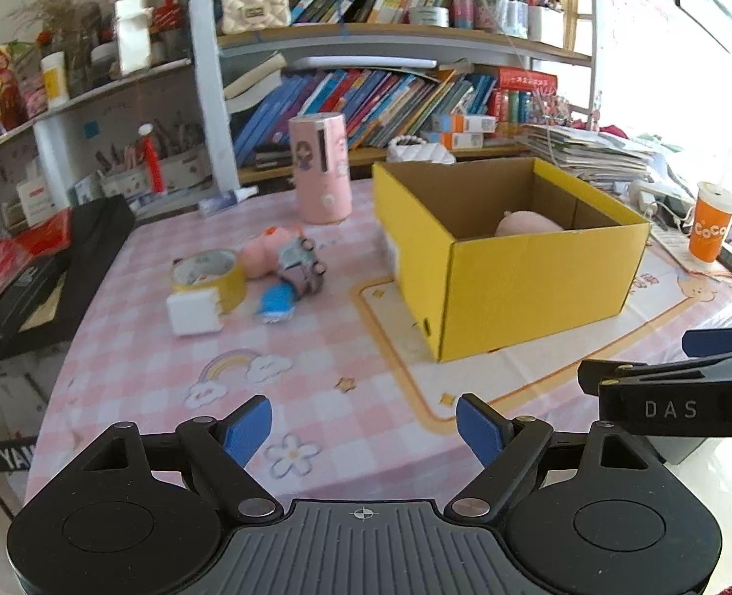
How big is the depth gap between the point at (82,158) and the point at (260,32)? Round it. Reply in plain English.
Measured from the camera, the point at (82,158) sits behind the point at (260,32) by 17 centimeters.
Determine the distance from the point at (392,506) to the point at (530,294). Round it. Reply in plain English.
In the real scene, the point at (392,506) and the point at (530,294) are separated by 27 centimeters, point to point.
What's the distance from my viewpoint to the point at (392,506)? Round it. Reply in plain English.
In camera coordinates, the point at (392,506) has a depth of 6 centimeters.
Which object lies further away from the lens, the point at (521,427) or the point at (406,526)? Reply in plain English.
Of the point at (521,427) and the point at (406,526), the more remote from the camera is the point at (521,427).
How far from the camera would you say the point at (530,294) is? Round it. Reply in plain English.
The distance from the camera to the point at (530,294) is 29 centimeters.
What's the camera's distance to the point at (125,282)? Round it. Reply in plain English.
The point at (125,282) lies at roughly 46 centimeters from the camera.
